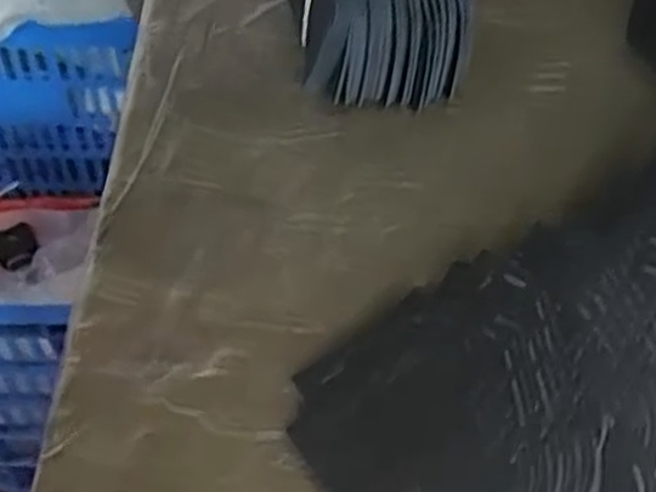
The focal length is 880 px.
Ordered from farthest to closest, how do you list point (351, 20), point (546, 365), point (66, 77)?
point (66, 77) > point (351, 20) > point (546, 365)

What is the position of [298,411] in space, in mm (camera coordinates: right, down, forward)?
(-13, 75, 400)

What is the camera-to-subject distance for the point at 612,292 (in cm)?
40.9

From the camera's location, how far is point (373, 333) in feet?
1.38

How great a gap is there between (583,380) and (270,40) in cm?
30.6

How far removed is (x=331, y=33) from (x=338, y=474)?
0.854ft

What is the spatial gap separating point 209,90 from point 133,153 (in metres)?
0.07

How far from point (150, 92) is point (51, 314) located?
0.22 m

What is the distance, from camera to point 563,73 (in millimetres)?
571

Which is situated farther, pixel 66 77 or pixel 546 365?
pixel 66 77

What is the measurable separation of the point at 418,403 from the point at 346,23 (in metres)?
0.24

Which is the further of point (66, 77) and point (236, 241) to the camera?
point (66, 77)

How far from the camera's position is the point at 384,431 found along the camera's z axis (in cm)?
38.6

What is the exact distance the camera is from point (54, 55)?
1000 millimetres

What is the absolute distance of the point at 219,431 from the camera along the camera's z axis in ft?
1.30

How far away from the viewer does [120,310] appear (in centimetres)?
43.7

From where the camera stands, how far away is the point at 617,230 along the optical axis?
1.422ft

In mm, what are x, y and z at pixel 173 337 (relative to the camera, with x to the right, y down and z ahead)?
(-75, 44, 429)

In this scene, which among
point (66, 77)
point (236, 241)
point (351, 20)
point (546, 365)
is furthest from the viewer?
point (66, 77)

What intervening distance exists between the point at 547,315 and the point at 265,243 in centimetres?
15.4

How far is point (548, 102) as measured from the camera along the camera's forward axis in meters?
0.56

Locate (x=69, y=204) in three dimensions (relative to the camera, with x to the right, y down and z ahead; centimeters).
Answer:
(-31.9, -5.1, 109.4)

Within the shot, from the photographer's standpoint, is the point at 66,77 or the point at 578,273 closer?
the point at 578,273
